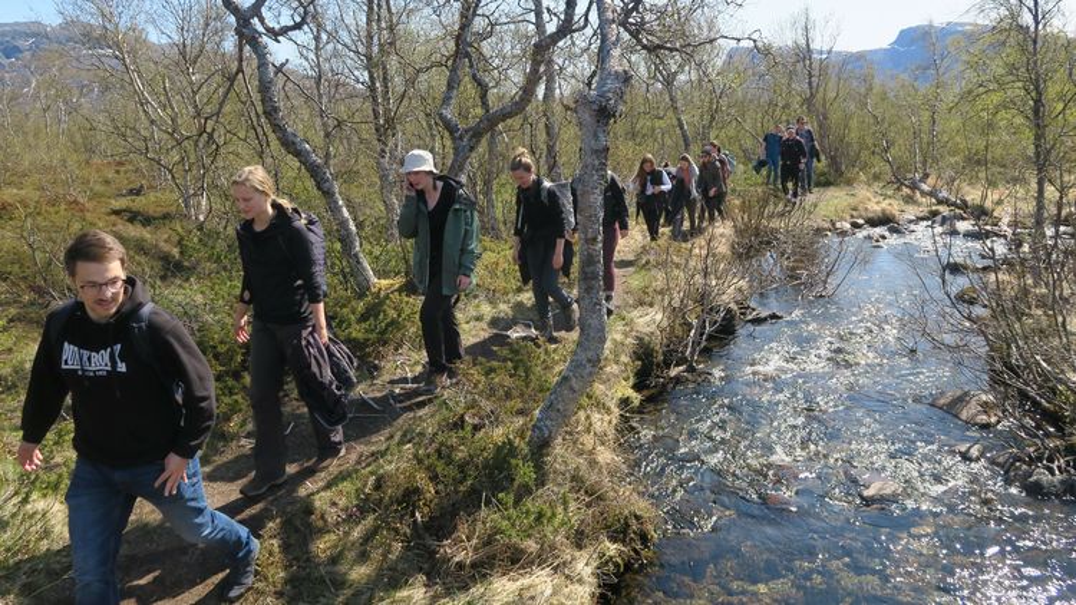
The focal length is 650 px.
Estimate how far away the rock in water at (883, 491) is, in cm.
520.7
